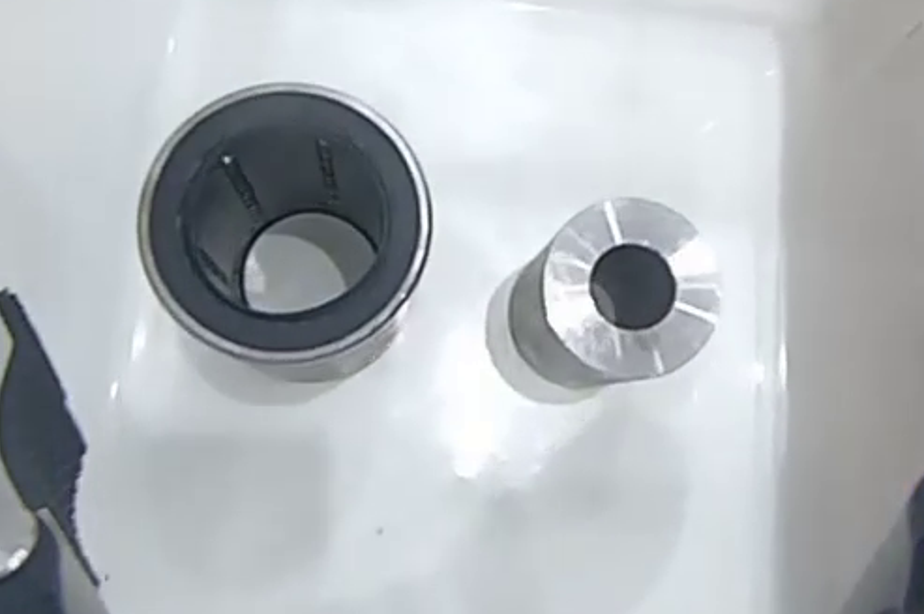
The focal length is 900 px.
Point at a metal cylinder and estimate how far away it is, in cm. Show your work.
Location: (617, 294)
Opposite edges: (598, 203), (627, 380)
Span in the image = sqrt((627 - 598)**2 + (380 - 203)**2) = 179 px
Physical span ~ 3.7 cm
Depth = focal length * physical span / span in the image = 900 * 3.7 / 179 = 18.6 cm
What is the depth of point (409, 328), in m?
0.226
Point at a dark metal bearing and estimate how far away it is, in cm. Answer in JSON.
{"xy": [267, 158], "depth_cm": 17.8}
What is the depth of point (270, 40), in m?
0.235
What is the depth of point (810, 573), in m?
0.218
